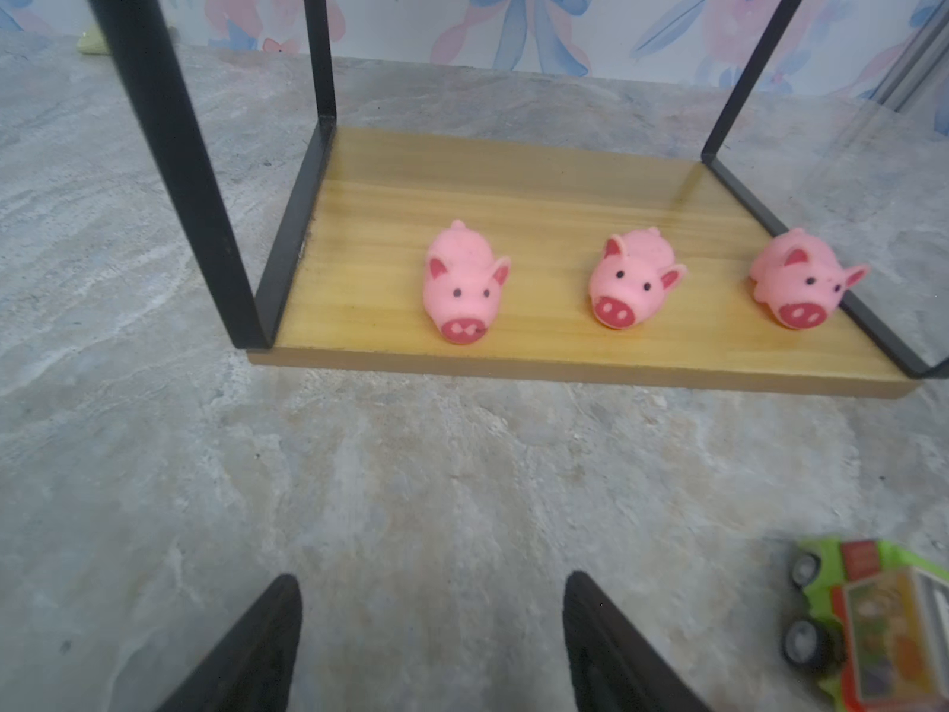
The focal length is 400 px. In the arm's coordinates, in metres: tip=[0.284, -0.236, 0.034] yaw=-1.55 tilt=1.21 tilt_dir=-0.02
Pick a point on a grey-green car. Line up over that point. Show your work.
Grey-green car: pixel (888, 628)
Where the gripper would land: (421, 620)
Error right in the image ≈ 0.109 m
Error up in the image ≈ -0.006 m
Image right, in the arm's axes = (cos(yaw), sin(yaw)) = (cos(-1.55), sin(-1.55)) = (0.021, -1.000)
Image up, in the arm's axes = (-sin(yaw), cos(yaw)) = (1.000, 0.021)
Move = error right · image right + error up · image up = 0.109 · (0.021, -1.000) + (-0.006) · (1.000, 0.021) = (-0.004, -0.109) m
Goal = tip + move = (0.284, -0.236) + (-0.004, -0.109) = (0.280, -0.345) m
Length of the move = √((-0.004)² + (-0.109)²) = 0.109 m
Lined up already (within 0.02 m)? 0.109 ≥ 0.02, so no
